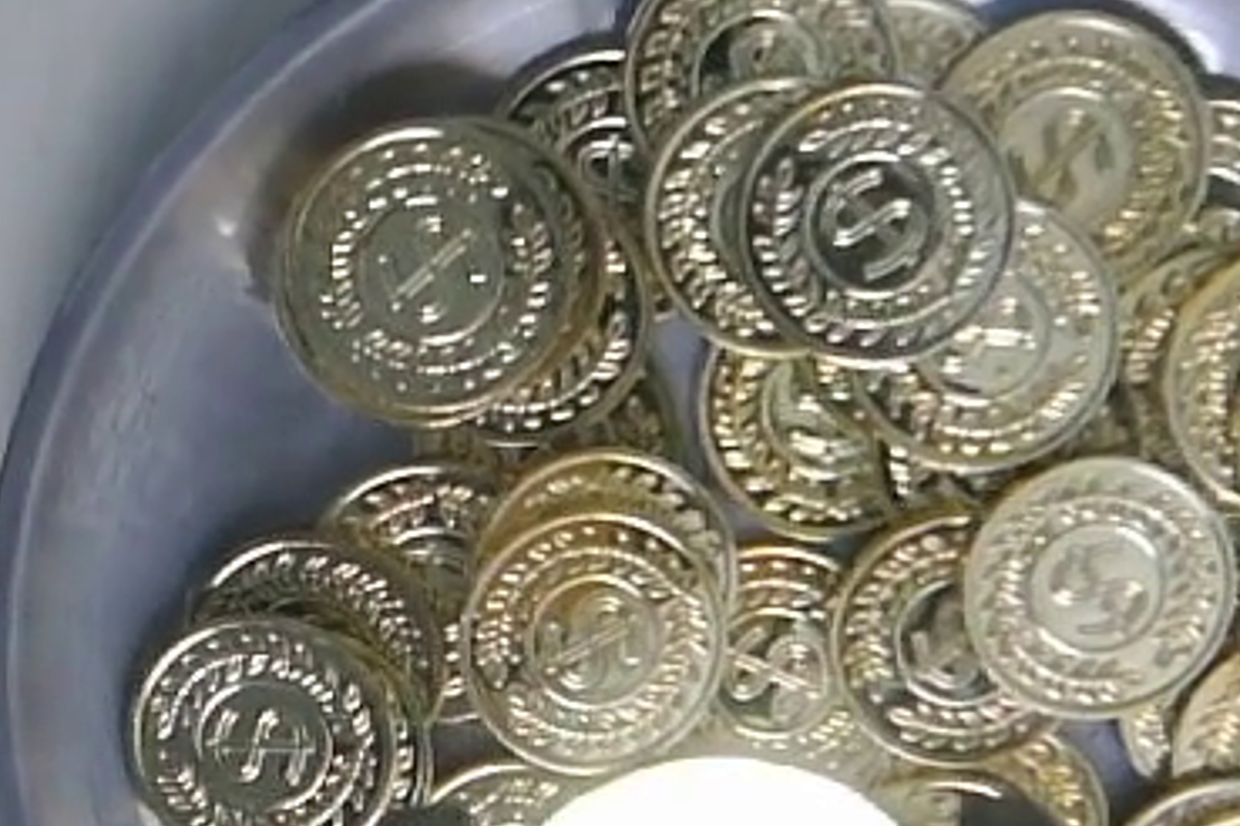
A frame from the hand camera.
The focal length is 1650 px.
- How wide must the gripper open to fit around the gold coins? Roughly is fine.
- 3 cm
- Estimate the distance that separates the plate at pixel (119,421) and the gold coins at pixel (1093,575). Roughly is fine.
- 12 cm
